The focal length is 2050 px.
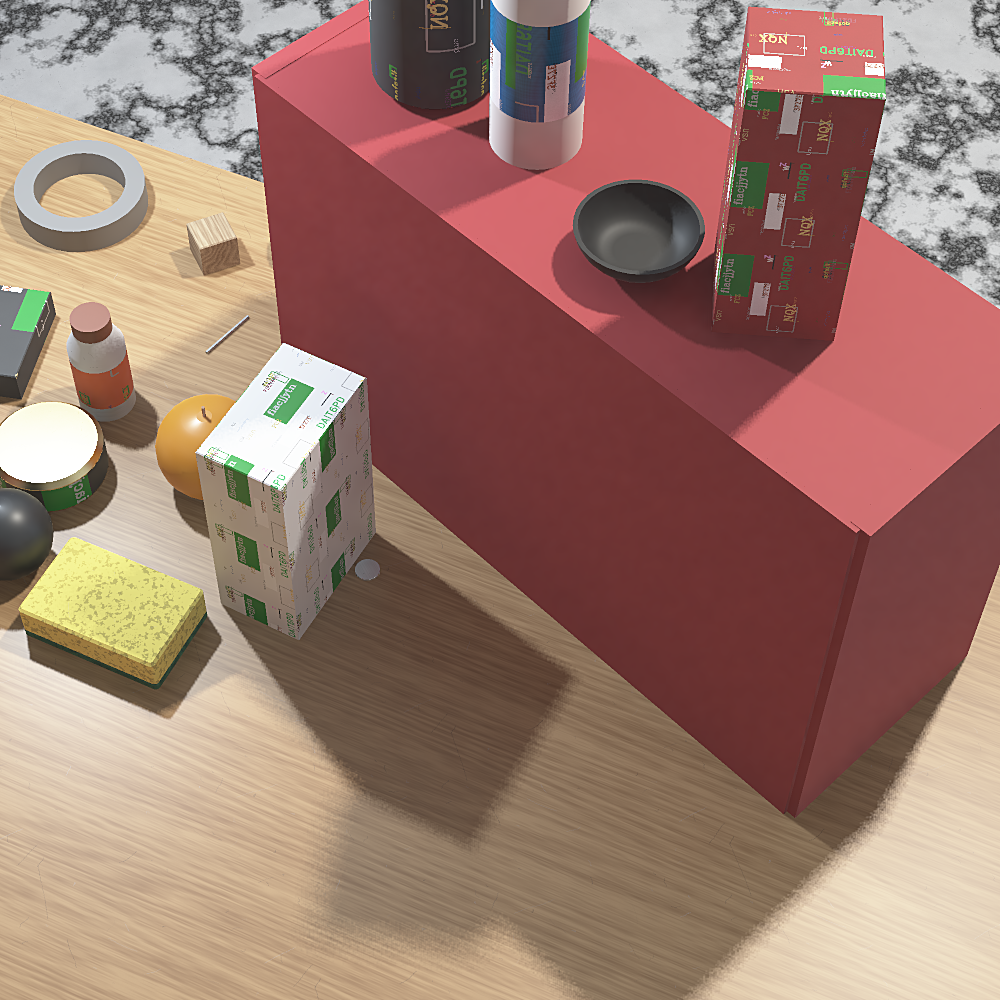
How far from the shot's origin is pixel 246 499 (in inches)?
53.46

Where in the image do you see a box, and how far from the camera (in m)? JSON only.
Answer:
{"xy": [796, 170], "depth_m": 1.109}

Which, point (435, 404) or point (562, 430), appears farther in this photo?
point (435, 404)

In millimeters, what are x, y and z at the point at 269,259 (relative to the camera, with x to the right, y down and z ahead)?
(-190, -198, 1694)

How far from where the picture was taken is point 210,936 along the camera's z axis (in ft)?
4.370

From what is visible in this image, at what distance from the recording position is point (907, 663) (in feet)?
4.457

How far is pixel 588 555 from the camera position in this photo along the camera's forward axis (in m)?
1.386

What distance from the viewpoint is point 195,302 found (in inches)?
65.51

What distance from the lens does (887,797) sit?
4.593 ft

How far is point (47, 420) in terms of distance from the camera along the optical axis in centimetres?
154.3

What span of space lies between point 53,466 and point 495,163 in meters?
0.434

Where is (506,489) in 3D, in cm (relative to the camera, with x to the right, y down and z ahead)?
(0.4, -0.7, 142.1)

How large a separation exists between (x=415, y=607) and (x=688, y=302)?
0.366m

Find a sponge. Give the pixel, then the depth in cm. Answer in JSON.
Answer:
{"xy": [114, 612], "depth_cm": 144.3}

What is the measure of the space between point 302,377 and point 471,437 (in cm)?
12.4

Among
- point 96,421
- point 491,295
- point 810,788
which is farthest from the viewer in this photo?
point 96,421

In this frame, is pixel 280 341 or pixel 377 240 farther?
pixel 280 341

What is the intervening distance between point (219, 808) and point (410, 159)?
453mm

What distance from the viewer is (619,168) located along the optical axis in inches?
51.23
